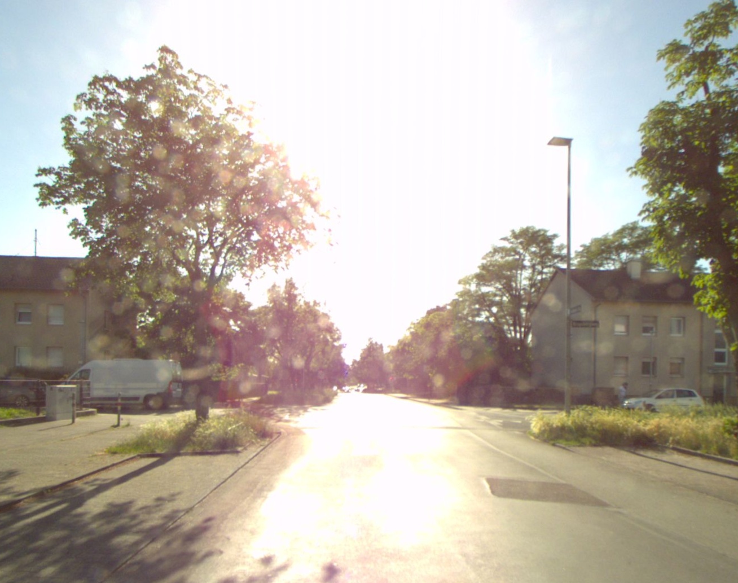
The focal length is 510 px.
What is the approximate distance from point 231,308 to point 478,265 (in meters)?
23.4

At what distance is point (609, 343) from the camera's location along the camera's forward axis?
35.0 meters

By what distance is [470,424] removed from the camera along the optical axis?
19.0 metres

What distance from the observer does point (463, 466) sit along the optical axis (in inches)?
369

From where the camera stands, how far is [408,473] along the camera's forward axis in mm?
8526

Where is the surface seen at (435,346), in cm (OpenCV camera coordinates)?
(573, 497, 4541)

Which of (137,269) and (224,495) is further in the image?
(137,269)

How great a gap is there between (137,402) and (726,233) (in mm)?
23365

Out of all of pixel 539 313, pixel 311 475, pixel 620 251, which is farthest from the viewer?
pixel 620 251

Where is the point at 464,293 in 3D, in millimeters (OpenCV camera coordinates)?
(8837, 426, 49807)

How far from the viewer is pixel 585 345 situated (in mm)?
35746

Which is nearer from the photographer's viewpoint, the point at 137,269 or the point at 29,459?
the point at 29,459

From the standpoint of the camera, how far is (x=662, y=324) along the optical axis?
35737 mm

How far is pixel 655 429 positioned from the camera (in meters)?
11.9

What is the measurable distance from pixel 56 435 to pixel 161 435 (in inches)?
146

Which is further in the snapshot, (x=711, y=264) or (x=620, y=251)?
(x=620, y=251)

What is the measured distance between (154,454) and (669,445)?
11.1 m

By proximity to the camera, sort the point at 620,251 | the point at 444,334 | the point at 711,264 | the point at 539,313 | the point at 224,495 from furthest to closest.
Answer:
the point at 620,251 → the point at 444,334 → the point at 539,313 → the point at 711,264 → the point at 224,495

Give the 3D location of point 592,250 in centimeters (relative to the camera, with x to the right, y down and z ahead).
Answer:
(2421, -405, 5903)

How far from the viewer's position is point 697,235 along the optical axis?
10.5 metres

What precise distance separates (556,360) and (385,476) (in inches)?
1355

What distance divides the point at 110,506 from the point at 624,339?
116 ft

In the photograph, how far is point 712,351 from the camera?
3555 cm
